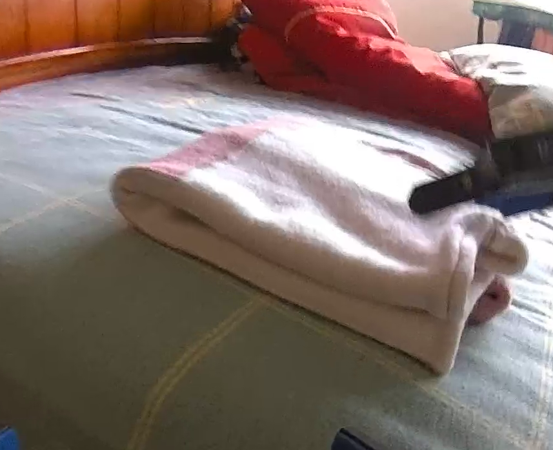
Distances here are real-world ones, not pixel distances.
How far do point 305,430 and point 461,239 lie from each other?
0.11 m

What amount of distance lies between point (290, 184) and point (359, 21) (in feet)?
2.83

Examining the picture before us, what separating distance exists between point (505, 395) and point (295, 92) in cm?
84.6

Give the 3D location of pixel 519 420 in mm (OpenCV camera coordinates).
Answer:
(121, 84, 196)

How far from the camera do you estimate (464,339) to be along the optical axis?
0.808ft

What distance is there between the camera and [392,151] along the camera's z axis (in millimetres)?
447

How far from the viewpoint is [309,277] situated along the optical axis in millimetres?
238

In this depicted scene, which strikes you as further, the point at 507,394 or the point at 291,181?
the point at 291,181

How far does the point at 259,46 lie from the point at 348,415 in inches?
36.68

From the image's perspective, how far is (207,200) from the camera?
25.6cm

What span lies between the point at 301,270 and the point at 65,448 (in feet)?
0.49

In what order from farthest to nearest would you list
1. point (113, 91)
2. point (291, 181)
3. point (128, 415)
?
1. point (113, 91)
2. point (291, 181)
3. point (128, 415)

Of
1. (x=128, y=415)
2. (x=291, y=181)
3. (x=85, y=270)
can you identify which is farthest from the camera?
(x=291, y=181)

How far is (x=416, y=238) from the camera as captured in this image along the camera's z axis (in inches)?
9.39

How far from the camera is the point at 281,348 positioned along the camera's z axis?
0.716 ft

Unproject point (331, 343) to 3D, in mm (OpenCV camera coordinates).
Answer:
(28, 55, 225)

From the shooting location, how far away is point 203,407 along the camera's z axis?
0.628 ft

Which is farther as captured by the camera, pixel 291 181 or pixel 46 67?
pixel 46 67

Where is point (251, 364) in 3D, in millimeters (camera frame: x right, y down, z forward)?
(-11, 62, 208)

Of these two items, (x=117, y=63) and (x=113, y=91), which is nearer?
(x=113, y=91)

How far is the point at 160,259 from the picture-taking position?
0.27 m

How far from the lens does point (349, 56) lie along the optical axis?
913 millimetres

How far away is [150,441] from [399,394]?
113 mm
